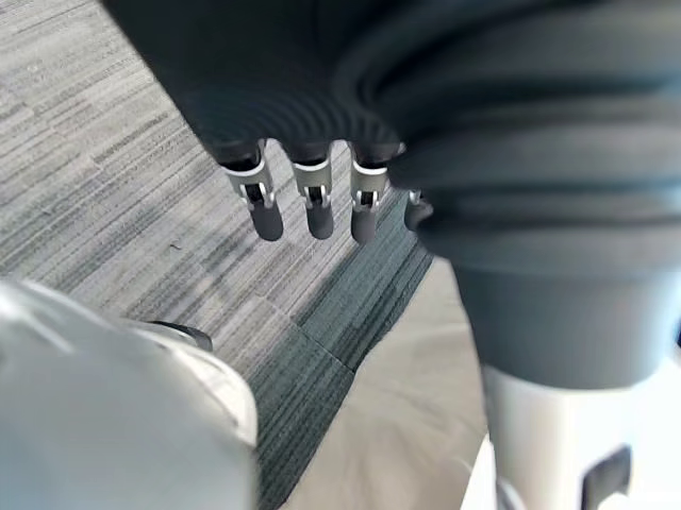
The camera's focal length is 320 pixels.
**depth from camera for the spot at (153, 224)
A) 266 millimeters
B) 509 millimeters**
B

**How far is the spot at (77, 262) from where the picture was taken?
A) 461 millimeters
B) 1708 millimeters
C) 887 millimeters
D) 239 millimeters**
A

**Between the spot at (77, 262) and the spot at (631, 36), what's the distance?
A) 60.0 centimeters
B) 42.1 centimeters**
A

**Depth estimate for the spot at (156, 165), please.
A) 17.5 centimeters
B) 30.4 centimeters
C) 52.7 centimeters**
C

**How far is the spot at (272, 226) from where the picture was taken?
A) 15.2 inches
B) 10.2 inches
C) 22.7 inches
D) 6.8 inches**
D

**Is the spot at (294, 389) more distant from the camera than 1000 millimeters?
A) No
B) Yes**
A

